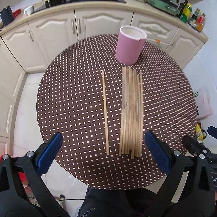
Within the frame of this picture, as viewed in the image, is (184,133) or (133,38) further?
(184,133)

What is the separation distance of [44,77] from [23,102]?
3.472ft

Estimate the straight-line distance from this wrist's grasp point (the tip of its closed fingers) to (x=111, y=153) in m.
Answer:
0.124

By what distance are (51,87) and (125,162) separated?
28.8 centimetres

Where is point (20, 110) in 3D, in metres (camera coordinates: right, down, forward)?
(-1.051, 0.041, 0.906)

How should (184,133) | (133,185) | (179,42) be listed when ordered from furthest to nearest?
(179,42), (184,133), (133,185)

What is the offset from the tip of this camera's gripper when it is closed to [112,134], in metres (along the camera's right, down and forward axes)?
(0.017, 0.033, 0.111)

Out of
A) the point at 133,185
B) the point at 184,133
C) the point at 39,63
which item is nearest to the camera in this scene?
the point at 133,185

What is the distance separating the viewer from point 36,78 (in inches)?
41.01

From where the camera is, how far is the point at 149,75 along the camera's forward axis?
31.3 centimetres

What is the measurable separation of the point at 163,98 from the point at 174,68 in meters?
0.177

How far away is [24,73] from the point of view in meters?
0.948

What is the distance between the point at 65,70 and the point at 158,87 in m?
0.303

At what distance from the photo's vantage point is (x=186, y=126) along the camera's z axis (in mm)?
267

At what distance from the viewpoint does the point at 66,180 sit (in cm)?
73.2

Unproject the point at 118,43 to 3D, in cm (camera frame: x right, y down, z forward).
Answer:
(3.3, -19.3, 26.4)

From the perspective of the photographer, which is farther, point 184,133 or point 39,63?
point 39,63

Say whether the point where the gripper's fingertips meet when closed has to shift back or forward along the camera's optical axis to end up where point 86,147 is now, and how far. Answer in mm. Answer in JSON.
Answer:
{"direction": "forward", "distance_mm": 94}

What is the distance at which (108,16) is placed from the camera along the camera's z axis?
1.628ft

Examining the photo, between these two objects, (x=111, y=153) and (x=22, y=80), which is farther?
(x=22, y=80)

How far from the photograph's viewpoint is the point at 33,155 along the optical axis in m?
0.060

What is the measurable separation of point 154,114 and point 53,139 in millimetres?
259

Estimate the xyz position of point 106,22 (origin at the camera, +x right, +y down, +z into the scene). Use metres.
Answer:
(-0.005, -0.612, 0.550)

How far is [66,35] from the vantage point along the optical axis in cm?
62.0

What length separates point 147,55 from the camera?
0.347m

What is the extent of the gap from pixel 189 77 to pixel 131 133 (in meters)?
1.175

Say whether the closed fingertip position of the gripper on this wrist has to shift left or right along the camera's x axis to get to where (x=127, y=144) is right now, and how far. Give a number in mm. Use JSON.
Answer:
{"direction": "right", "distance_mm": 53}
